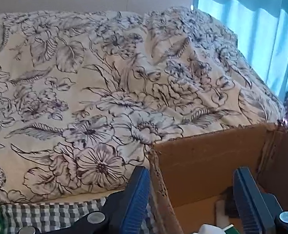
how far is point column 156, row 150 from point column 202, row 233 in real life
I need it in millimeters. about 130 mm
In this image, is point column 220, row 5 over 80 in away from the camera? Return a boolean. false
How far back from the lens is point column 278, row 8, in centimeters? about 123.8 cm
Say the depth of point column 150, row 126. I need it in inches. about 18.5 in
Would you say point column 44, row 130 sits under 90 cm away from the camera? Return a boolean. true
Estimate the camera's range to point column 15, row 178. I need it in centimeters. about 39.0 cm
